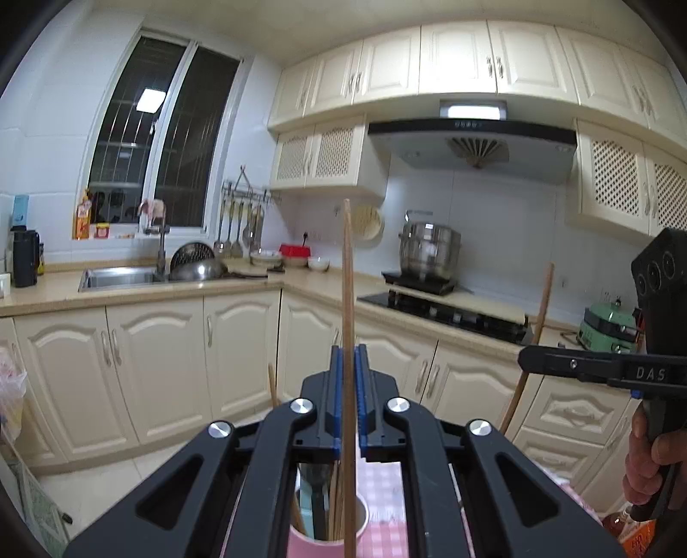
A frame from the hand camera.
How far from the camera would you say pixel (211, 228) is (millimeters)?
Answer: Looks like 1524mm.
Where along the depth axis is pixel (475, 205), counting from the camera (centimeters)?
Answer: Estimated at 126.3cm.
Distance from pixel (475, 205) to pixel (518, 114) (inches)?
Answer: Roughly 22.3in.
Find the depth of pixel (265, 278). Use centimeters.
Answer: 124.1cm from the camera.
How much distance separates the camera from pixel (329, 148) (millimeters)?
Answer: Looks like 1401mm.
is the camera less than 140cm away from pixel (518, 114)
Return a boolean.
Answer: true
